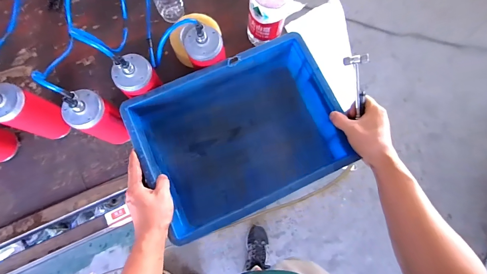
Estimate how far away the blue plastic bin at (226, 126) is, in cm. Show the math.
Edge pixels: (143, 178), (334, 96)
Actual size ≈ 44.6 cm
Size in the image = √((334 − 143)² + (178 − 96)²) = 208 px
Focal length ≈ 270 px
Distance from the camera = focal length × actual size / size in the image = 270 × 44.6 / 208 = 57.9 cm
